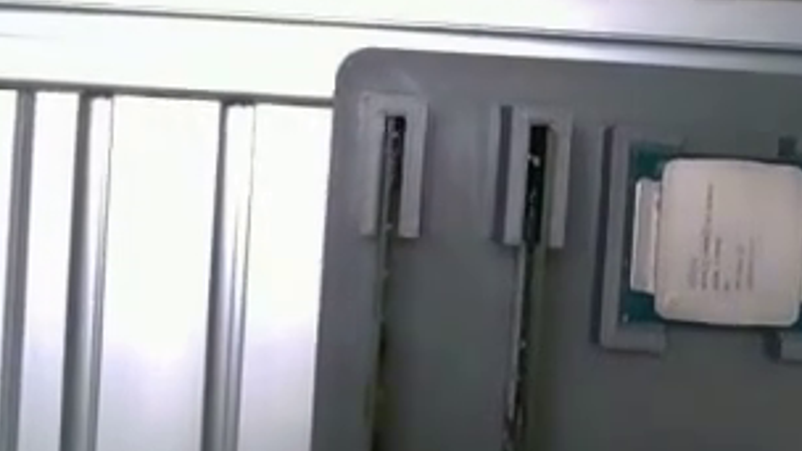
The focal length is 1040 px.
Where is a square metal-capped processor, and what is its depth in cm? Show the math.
Location: (729, 241)
Edges: (723, 326), (733, 160)
Size in pixels = √((733 - 723)² + (326 - 160)²) = 166 px
Physical size ≈ 4.3 cm
Distance from the camera = focal length · physical size / size in pixels = 1040 · 4.3 / 166 = 26.9 cm
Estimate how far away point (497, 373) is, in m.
0.279
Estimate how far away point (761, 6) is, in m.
0.286
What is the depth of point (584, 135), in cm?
27.7
